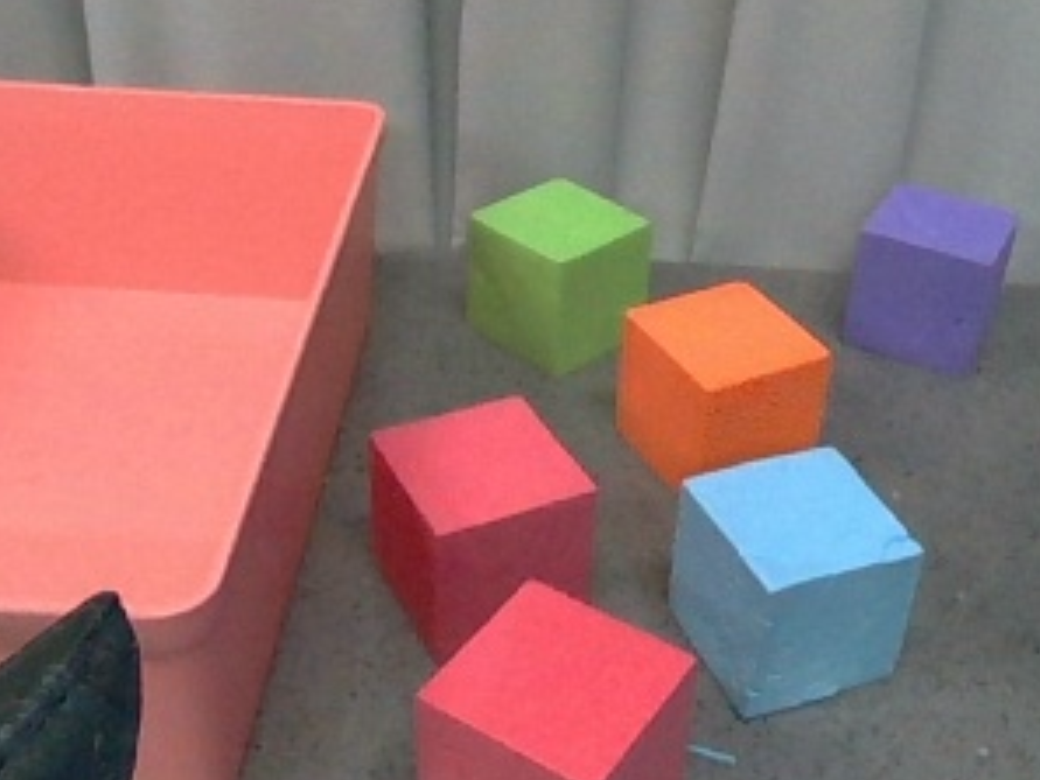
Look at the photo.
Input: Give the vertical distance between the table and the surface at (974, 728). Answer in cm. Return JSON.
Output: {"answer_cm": 0.0}
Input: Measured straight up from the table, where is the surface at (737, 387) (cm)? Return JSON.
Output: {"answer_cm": 5.7}
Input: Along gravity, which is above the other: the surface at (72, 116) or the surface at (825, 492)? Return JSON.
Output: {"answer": "surface at (72, 116)"}
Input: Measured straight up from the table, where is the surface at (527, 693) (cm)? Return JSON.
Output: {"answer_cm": 5.8}
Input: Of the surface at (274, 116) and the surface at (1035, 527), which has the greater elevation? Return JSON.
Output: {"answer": "surface at (274, 116)"}
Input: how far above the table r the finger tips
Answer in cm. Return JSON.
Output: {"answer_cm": 27.7}
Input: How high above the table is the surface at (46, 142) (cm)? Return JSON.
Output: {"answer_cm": 7.7}
